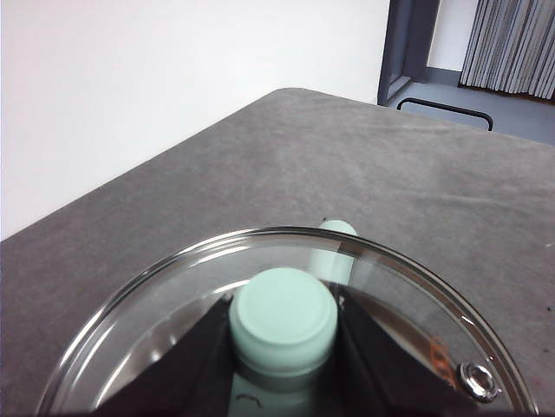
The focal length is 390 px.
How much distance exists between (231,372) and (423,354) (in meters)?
0.074

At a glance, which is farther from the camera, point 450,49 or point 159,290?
point 450,49

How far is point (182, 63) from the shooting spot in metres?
0.608

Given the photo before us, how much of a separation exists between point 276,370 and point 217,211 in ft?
1.379

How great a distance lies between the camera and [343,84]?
3.864 feet

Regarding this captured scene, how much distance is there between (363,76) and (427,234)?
0.951 m

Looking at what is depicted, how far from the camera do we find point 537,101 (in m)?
3.009

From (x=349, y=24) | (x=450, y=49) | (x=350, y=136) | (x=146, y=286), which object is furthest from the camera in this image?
(x=450, y=49)

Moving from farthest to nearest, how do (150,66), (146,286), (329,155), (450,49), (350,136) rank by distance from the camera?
(450,49) > (350,136) > (329,155) > (150,66) > (146,286)

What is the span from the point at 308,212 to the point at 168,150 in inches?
10.71

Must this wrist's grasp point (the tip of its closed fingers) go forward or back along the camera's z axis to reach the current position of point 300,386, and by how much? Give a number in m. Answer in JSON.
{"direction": "back", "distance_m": 0.021}

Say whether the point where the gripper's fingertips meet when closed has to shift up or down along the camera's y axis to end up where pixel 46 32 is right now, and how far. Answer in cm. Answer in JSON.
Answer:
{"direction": "up", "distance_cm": 22.1}

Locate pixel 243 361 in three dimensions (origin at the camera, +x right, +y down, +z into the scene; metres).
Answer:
(-0.010, 0.039, 0.101)

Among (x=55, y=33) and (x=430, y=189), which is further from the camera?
(x=430, y=189)

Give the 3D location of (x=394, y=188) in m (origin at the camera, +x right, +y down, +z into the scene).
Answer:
(0.154, -0.029, 0.552)

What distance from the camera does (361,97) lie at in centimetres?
135.1

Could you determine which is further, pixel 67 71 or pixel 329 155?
pixel 329 155

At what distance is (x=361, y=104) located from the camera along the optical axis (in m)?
0.794

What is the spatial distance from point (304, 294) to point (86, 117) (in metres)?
0.491

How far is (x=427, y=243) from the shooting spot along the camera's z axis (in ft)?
1.503

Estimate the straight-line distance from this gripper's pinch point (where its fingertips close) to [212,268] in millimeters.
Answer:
61

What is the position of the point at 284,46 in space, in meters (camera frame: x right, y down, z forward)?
(0.000, -0.341, 0.830)

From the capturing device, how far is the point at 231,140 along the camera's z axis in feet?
2.197

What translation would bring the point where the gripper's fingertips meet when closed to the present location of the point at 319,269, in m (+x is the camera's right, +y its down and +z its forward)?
(0.015, -0.003, 0.049)

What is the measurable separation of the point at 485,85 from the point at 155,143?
3.249 m

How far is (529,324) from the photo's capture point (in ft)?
1.207

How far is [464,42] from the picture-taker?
10.310 feet
